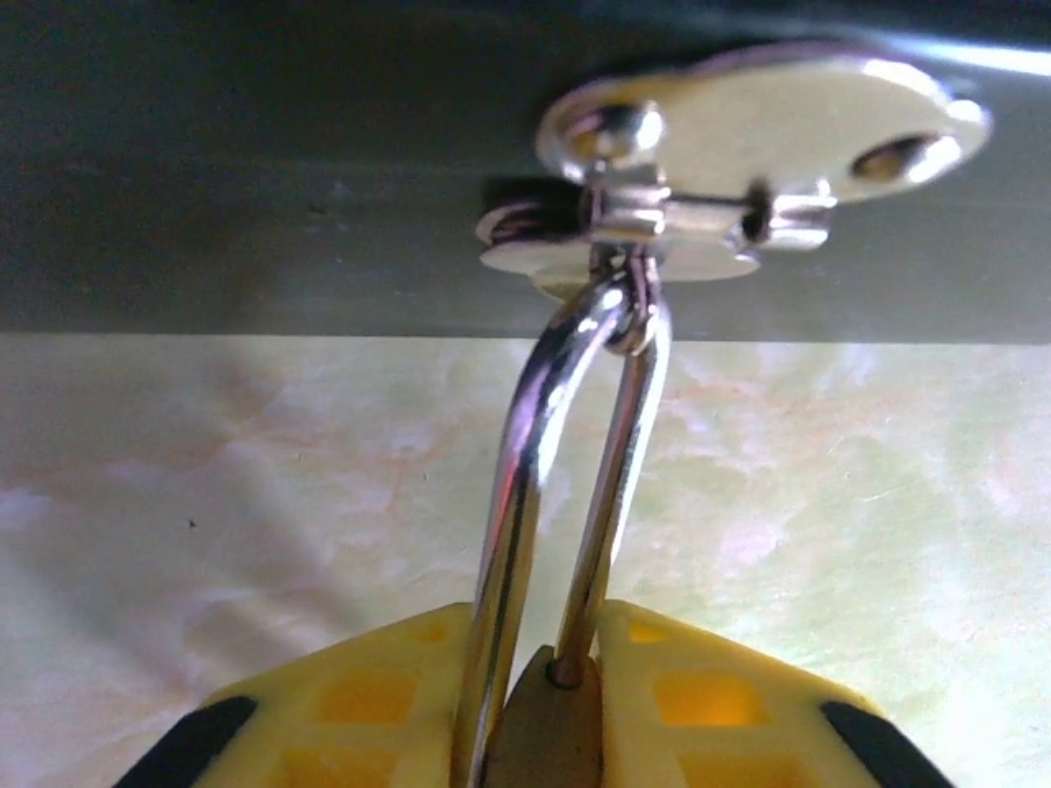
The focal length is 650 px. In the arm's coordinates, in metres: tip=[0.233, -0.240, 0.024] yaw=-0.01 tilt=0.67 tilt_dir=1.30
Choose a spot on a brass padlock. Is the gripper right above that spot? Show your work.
Brass padlock: at (550, 741)
Where the gripper would land: (518, 581)
Offset right in the image ≈ -0.002 m
Offset up in the image ≈ -0.012 m
Image right, in the arm's axes = (cos(yaw), sin(yaw)) = (cos(-0.01), sin(-0.01)) = (1.000, -0.010)
Image up, in the arm's axes = (-sin(yaw), cos(yaw)) = (0.010, 1.000)
Move = offset right × image right + offset up × image up = -0.002 × (1.000, -0.010) + (-0.012) × (0.010, 1.000) = (-0.002, -0.012) m
Goal = tip + move = (0.233, -0.240) + (-0.002, -0.012) = (0.231, -0.252) m
Length of the move = √((-0.002)² + (-0.012)²) = 0.012 m
Lined up (within 0.02 m)? 0.012 < 0.02, so yes
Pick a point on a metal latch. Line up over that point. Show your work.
Metal latch: at (756, 138)
Where the gripper would land: (518, 581)
Offset right in the image ≈ 0.005 m
Offset up in the image ≈ 0.041 m
Image right, in the arm's axes = (cos(yaw), sin(yaw)) = (cos(-0.01), sin(-0.01)) = (1.000, -0.010)
Image up, in the arm's axes = (-sin(yaw), cos(yaw)) = (0.010, 1.000)
Move = offset right × image right + offset up × image up = 0.005 × (1.000, -0.010) + 0.041 × (0.010, 1.000) = (0.005, 0.041) m
Goal = tip + move = (0.233, -0.240) + (0.005, 0.041) = (0.238, -0.199) m
Length of the move = √(0.005² + 0.041²) = 0.041 m
Lined up before moving (within 0.02 m)? 0.041 ≥ 0.02, so no
